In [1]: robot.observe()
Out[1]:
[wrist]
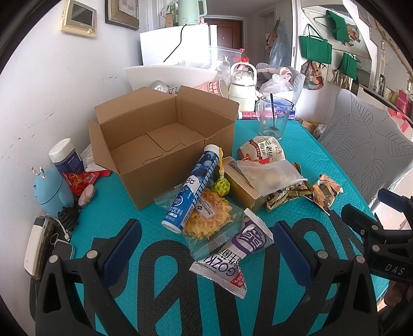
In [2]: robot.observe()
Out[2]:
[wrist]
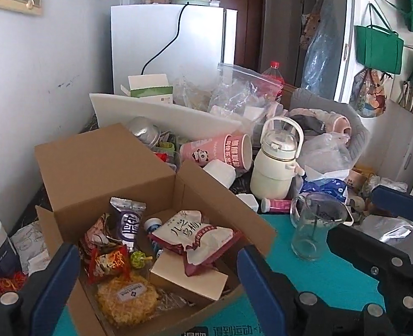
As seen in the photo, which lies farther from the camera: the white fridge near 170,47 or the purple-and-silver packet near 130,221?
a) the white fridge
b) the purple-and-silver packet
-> a
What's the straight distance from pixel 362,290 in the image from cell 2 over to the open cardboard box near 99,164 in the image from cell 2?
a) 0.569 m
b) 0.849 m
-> a
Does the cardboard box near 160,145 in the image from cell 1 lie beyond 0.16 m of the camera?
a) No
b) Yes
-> b
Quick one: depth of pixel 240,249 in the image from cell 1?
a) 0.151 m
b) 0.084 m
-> a
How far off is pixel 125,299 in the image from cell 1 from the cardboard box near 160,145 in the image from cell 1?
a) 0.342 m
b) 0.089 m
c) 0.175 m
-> a
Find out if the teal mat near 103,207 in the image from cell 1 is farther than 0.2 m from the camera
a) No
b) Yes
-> b
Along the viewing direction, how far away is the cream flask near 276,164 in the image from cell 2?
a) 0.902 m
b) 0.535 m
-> b
